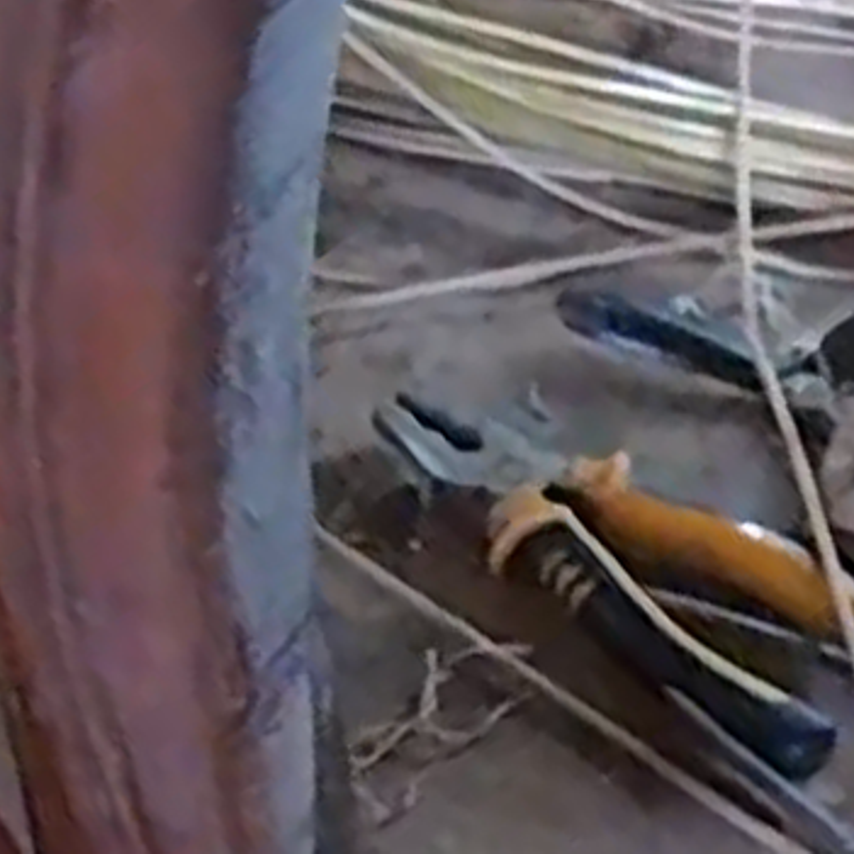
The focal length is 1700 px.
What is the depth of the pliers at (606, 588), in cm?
46.9
